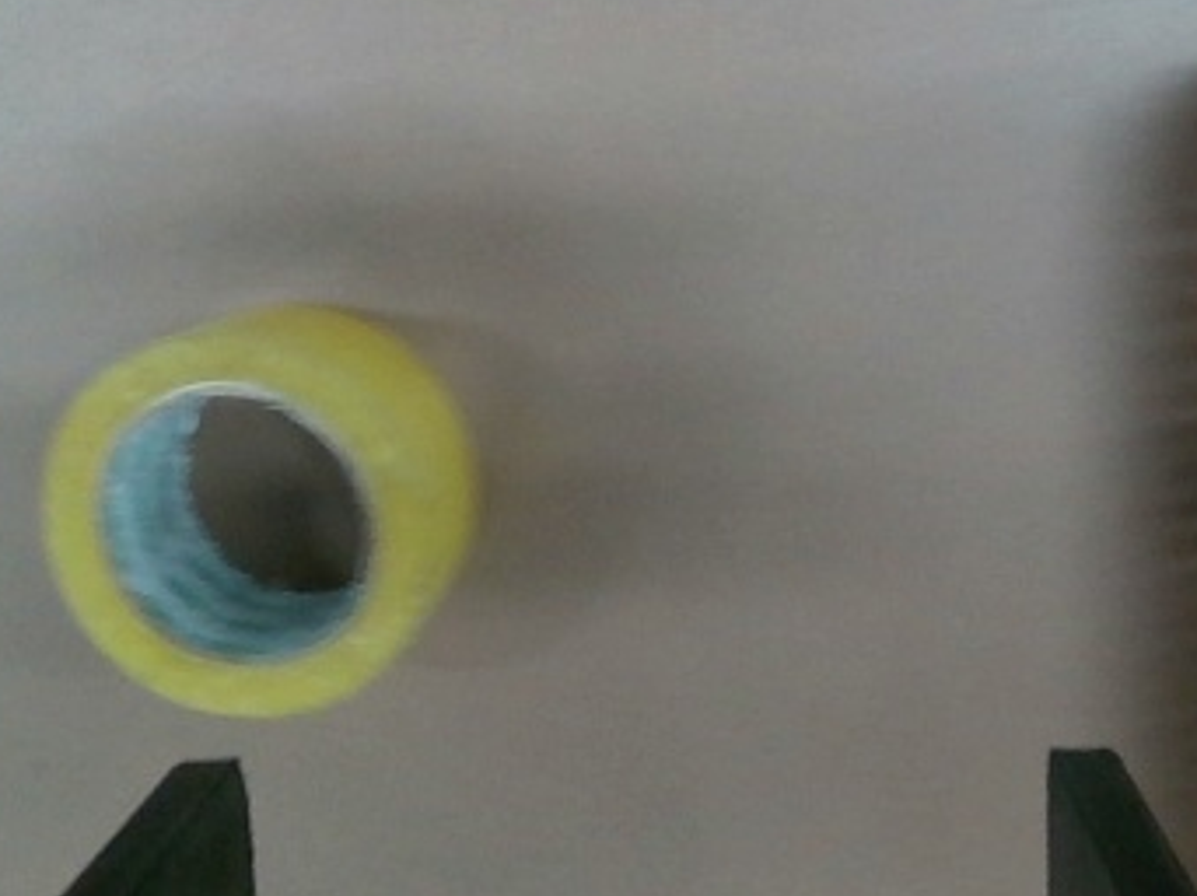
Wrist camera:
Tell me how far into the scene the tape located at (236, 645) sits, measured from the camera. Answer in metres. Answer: 0.362m
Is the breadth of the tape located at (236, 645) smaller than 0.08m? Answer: No
